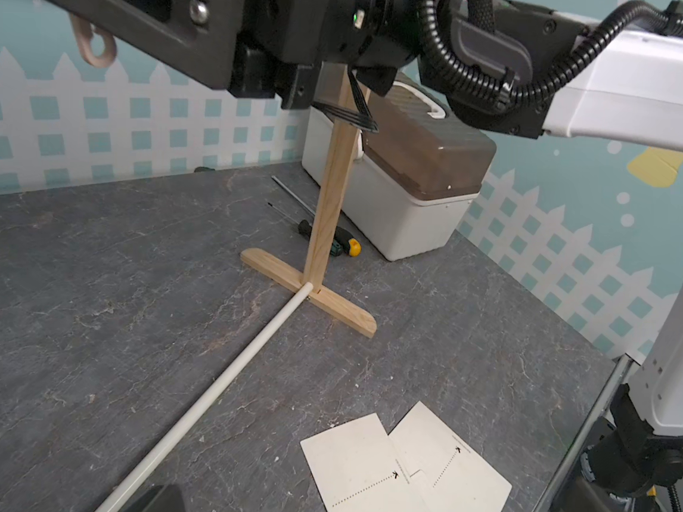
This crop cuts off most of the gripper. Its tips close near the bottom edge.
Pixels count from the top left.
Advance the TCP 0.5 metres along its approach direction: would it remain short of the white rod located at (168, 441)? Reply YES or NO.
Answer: NO
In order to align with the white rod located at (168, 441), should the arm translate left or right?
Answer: left
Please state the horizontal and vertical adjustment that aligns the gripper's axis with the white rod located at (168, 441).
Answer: left: 0.184 metres / down: 0.197 metres
